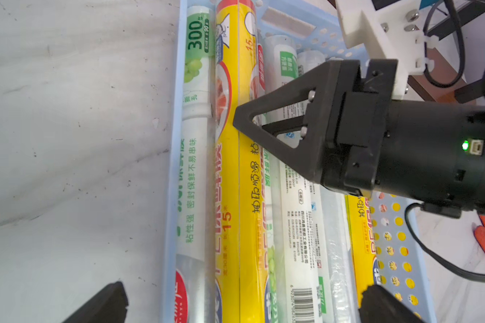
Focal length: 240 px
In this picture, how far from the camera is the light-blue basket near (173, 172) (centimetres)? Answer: 16.2 cm
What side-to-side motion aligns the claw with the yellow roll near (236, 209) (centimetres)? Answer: 0.8 cm left
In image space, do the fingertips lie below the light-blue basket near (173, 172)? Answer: yes
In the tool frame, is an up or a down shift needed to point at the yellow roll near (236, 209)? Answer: down
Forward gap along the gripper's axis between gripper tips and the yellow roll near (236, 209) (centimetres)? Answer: 8.2 cm
